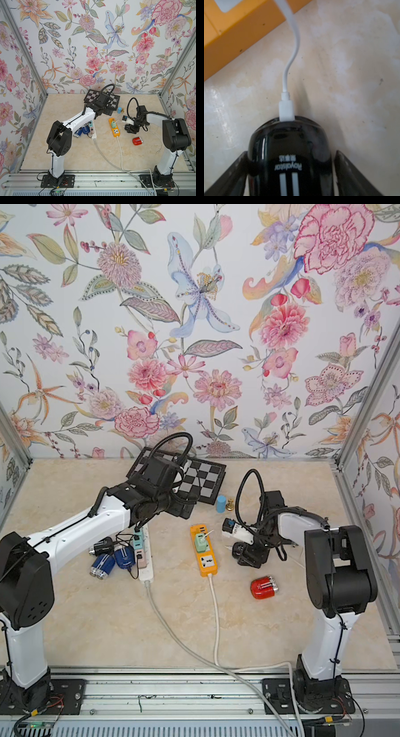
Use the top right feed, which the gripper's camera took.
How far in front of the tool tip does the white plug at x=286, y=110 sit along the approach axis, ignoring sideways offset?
around 0.6 cm

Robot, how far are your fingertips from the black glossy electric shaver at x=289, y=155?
around 2.8 cm

